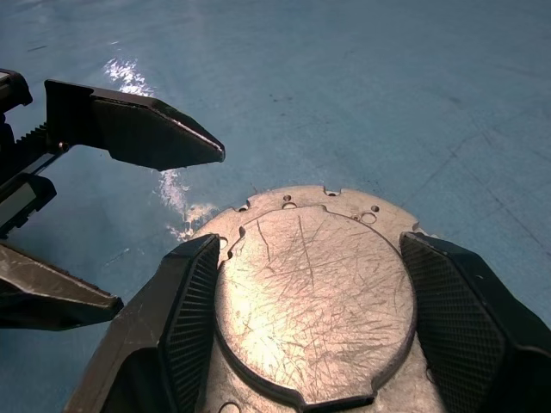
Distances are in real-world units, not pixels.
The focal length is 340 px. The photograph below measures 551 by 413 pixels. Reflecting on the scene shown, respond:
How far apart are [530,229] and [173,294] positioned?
15.6 cm

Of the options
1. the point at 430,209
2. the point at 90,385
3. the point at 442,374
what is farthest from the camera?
the point at 430,209

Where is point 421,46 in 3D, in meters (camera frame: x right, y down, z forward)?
(0.120, -0.129, 0.268)

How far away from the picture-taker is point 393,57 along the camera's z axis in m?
0.262

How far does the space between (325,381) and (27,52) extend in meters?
0.392

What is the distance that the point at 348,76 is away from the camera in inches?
9.79

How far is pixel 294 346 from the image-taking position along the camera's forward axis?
81 mm

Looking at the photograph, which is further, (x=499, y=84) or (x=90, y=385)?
(x=499, y=84)

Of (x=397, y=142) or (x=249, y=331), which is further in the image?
(x=397, y=142)

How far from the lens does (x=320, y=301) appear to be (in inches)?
3.54

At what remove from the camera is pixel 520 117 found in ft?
0.655

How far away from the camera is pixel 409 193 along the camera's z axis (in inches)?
6.78

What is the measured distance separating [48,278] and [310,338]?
0.211 feet

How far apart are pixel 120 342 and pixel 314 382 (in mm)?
42

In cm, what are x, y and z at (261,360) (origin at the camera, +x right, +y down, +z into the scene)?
(-0.2, 3.6, 8.0)

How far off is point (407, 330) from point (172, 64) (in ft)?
0.888

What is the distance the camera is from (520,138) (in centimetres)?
18.8

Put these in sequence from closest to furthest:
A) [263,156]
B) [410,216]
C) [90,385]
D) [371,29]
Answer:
[90,385] → [410,216] → [263,156] → [371,29]

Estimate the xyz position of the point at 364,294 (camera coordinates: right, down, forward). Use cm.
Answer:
(2.5, 2.3, 9.0)

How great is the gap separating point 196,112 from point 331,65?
110 mm

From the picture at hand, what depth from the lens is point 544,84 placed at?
217mm

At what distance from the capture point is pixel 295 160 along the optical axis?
0.195 metres

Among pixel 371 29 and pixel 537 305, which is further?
pixel 371 29
